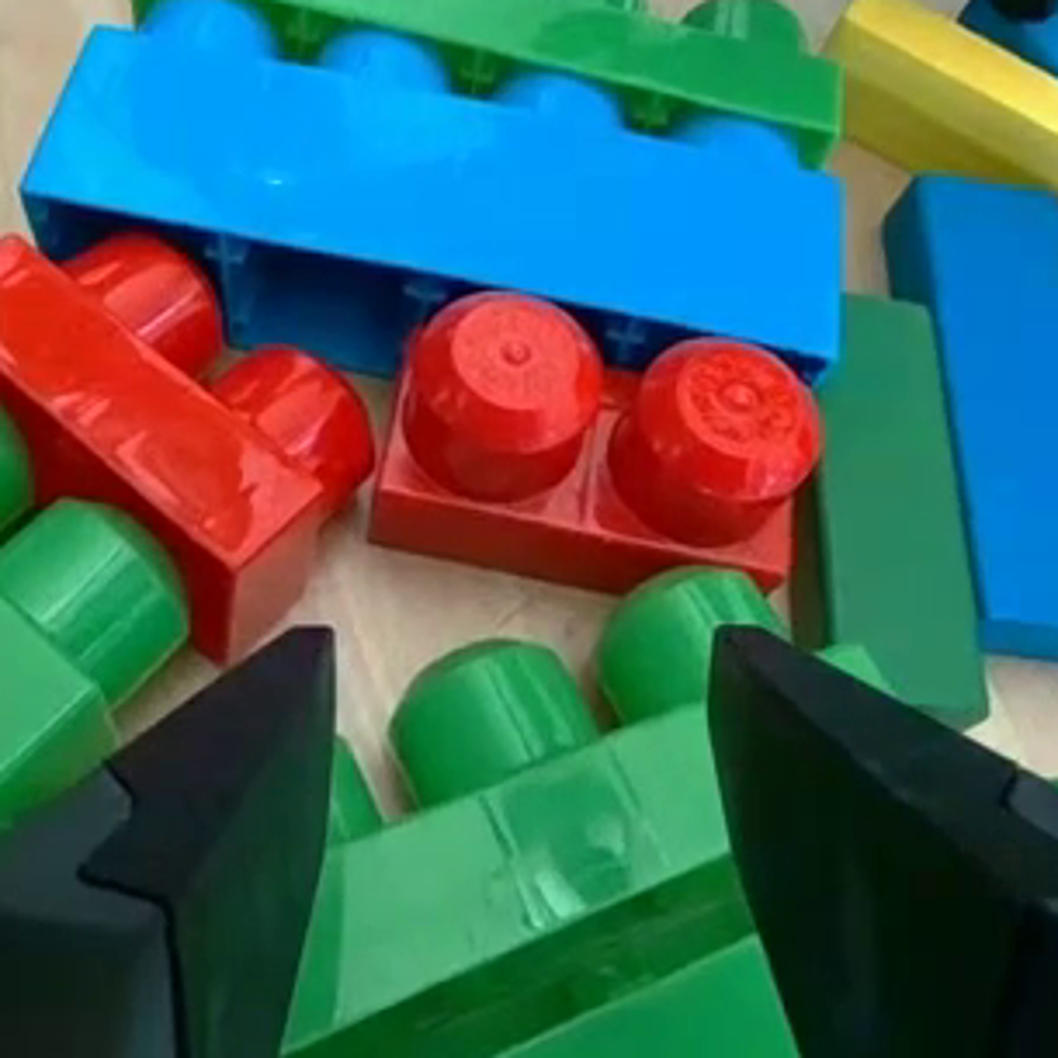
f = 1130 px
In an unmirrored copy of the camera image, which side of the long blue brick at 983,261 would the green brick at 712,64 appear on: left or right?
left
Which side of the frame, left or right, would you cut away to lose the red two-stud block at 574,473 while keeping the long blue brick at 983,261?
left
Reading the photo as a north-up map, which of the long blue brick at 983,261 or the red two-stud block at 574,473 would you reach first when walking in from its southern edge?
the red two-stud block
